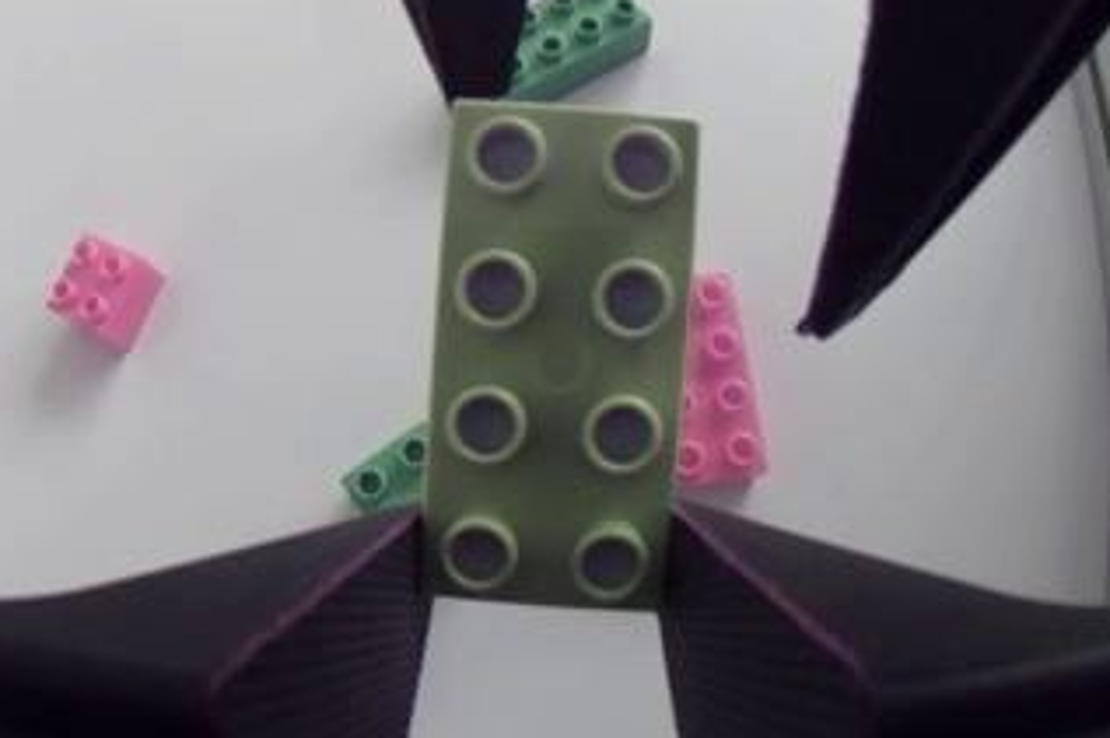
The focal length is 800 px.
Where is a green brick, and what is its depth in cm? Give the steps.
Position in the image: (562, 281)
Endpoints: (539, 603), (577, 111)
Apparent span = √((577 − 539)² + (603 − 111)²) = 493 px
True span ≈ 6.1 cm
Depth = focal length × true span / apparent span = 800 × 6.1 / 493 = 9.9 cm
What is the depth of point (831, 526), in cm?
23.1
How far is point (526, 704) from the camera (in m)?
0.22
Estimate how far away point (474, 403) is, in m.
0.10
